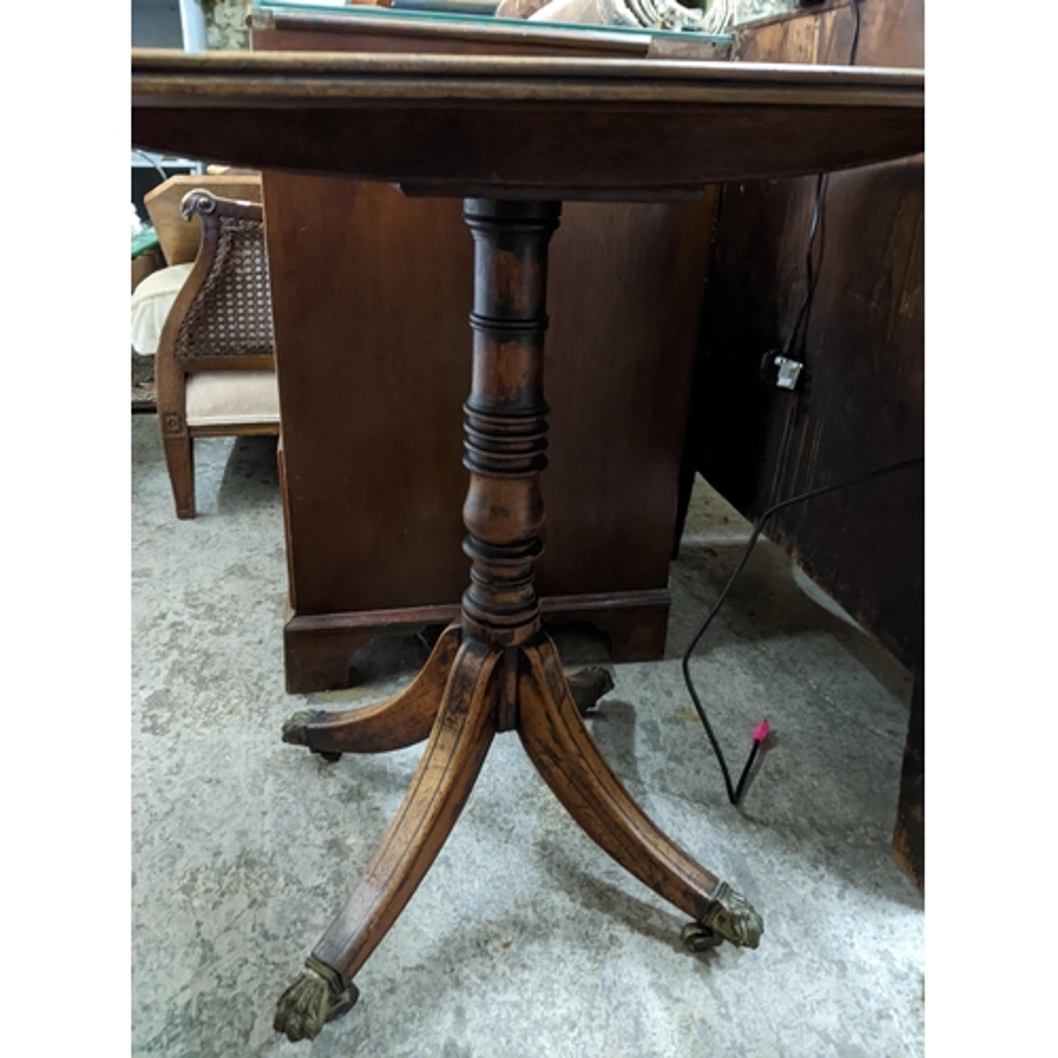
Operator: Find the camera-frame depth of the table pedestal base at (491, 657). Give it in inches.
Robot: The table pedestal base at (491, 657) has a depth from the camera of 38.8 in.
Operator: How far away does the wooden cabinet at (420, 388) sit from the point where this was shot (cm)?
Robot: The wooden cabinet at (420, 388) has a depth from the camera of 120.0 cm.
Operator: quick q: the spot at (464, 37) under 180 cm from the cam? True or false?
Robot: True.
